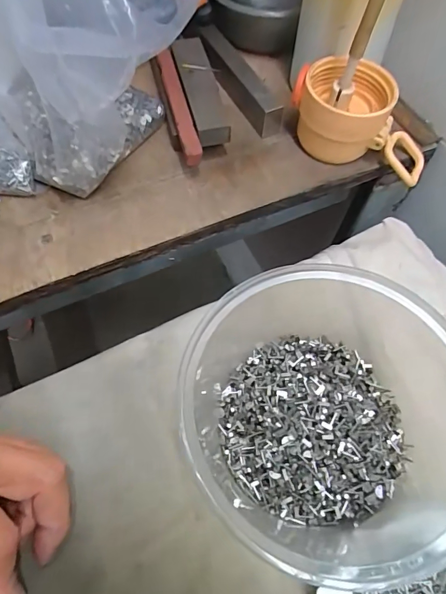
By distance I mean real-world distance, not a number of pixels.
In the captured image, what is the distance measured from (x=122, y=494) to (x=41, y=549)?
45 mm

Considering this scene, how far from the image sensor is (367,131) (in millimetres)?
283

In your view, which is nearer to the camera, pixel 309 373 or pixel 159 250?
pixel 309 373

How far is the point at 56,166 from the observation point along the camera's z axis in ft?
0.91

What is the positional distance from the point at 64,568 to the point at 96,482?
4.1cm

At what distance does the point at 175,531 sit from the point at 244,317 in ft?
0.40

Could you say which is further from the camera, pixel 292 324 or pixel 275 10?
pixel 275 10

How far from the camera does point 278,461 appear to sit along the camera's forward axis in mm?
222

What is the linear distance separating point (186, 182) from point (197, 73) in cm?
9.0

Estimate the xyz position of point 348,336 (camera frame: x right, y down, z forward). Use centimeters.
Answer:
(7.7, 2.4, 25.0)

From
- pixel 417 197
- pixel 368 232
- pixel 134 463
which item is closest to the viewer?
pixel 134 463

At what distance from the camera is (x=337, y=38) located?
287 millimetres

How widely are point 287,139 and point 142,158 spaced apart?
0.12m

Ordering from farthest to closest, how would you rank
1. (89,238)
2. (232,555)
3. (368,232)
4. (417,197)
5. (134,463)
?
(417,197), (368,232), (89,238), (134,463), (232,555)

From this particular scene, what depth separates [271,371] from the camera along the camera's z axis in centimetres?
24.1

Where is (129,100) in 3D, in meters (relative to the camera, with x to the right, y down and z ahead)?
(-0.071, -0.149, 0.307)

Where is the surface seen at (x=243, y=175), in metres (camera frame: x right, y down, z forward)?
(0.015, -0.091, 0.305)

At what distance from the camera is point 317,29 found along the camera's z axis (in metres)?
0.30

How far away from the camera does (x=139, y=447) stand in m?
0.23

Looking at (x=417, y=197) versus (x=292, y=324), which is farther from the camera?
(x=417, y=197)

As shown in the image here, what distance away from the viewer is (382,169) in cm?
31.6

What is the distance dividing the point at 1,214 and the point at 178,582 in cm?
25.3

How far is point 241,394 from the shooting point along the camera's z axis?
23.9 cm
